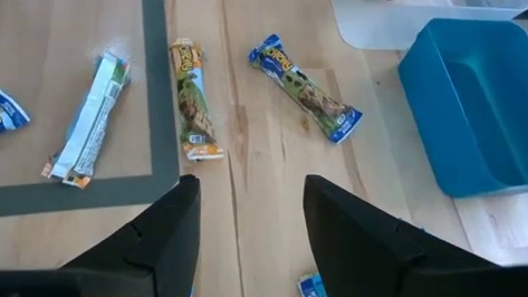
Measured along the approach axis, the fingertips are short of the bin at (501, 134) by twenty-nine centimetres.
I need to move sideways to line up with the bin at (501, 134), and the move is thirty-one centimetres to the right.
